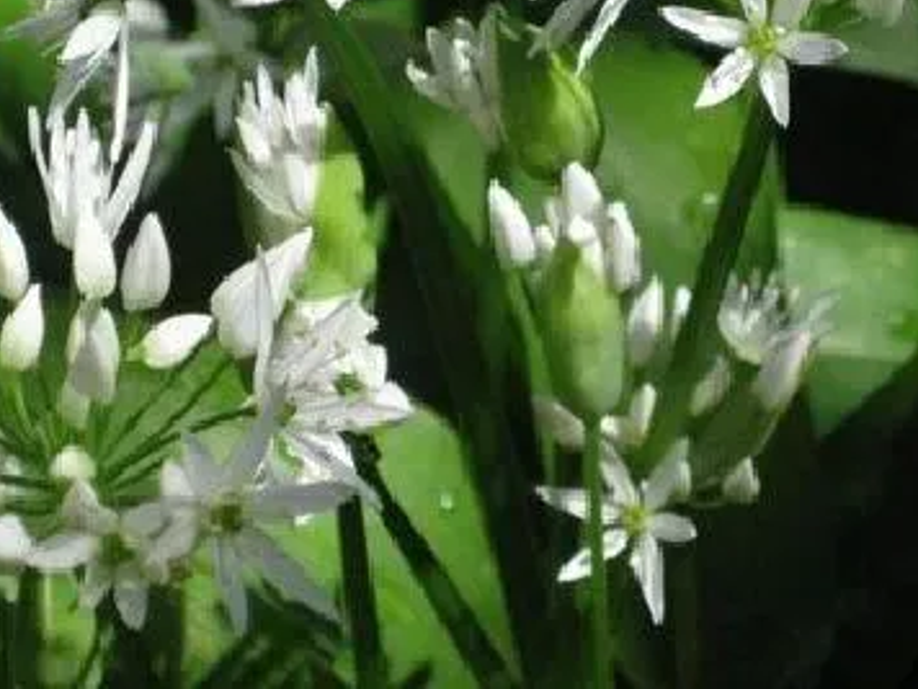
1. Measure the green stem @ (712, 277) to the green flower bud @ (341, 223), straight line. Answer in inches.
1.3
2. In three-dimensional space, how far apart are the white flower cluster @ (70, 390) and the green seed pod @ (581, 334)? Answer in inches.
1.6
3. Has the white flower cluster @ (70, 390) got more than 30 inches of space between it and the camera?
no
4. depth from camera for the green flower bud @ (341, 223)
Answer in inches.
13.3
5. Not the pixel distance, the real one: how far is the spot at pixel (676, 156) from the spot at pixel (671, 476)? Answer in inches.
3.3
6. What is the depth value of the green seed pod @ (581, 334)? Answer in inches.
12.5
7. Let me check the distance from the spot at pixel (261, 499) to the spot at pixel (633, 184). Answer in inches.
4.7
